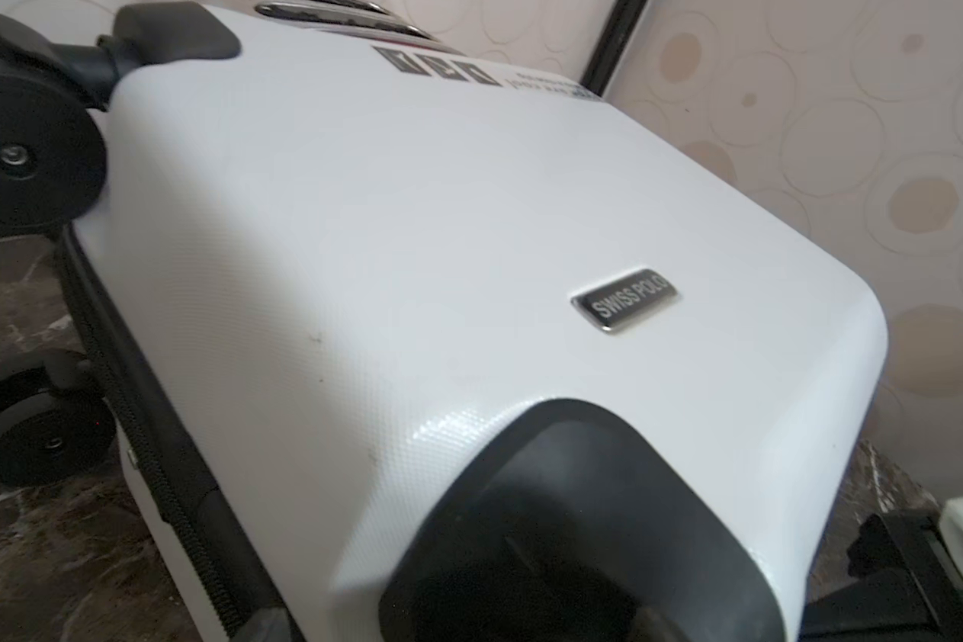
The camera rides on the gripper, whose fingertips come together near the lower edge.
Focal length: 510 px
[request] Is the black caster at (35, 407) still farther away than 23 centimetres along the line the tool tip is pointing? True or false?
[reply] false
[request] Is the black caster at (35, 407) sitting left or right of the fingertips? Use a full sentence.
[reply] The side of the gripper that the black caster at (35, 407) is on is the left.
